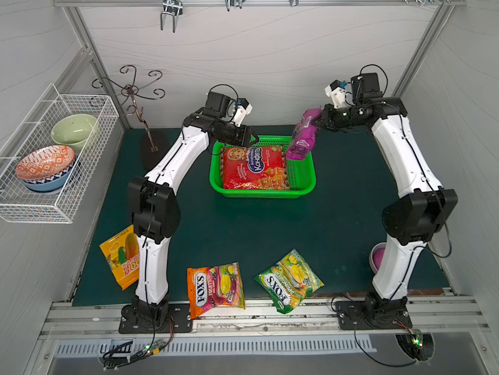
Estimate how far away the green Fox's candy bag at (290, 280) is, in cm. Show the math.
Edges: (270, 295), (309, 264)
True size ≈ 14.8 cm
Size in the image = √((309 - 270)² + (295 - 264)²) = 50 px
Focal length ≈ 270 px
Depth = focal length × true size / size in the image = 270 × 14.8 / 50 = 79.9 cm
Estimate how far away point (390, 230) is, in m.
0.560
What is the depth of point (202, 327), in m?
0.739
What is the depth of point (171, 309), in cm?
76.1
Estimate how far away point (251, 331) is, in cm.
73.4
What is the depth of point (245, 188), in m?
0.935
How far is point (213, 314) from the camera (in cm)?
76.5
